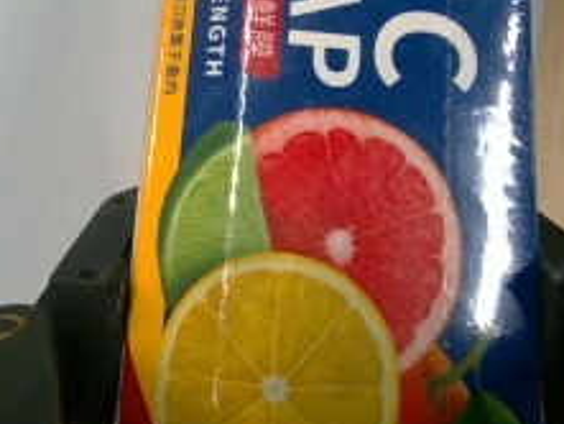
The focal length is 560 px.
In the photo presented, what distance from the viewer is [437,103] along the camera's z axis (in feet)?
0.253

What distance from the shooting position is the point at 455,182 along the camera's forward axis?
0.075m

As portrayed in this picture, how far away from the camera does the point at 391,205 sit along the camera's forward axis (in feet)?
0.241

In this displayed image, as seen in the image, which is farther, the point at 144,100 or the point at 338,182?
the point at 144,100

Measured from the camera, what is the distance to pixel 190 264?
0.233 feet

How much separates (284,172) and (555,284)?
37 millimetres

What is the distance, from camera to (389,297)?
71mm

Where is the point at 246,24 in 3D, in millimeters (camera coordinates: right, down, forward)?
(-5, -26, 78)

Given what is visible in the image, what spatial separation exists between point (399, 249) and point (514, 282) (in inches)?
0.61

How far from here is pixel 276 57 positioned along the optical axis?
0.252 ft

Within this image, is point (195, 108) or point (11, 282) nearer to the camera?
point (195, 108)

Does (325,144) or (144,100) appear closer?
(325,144)

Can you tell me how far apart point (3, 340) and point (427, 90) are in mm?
64

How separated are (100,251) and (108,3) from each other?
149 millimetres

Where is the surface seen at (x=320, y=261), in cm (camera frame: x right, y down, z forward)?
(0.5, 0.6, 7.1)

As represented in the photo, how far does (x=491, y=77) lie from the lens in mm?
78

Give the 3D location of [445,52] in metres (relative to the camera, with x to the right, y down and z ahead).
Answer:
(0.023, -0.022, 0.079)

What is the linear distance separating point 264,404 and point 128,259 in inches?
1.13

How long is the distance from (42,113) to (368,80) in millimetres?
146

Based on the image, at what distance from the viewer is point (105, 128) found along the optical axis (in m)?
0.188

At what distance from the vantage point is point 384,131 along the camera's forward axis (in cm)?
7.6
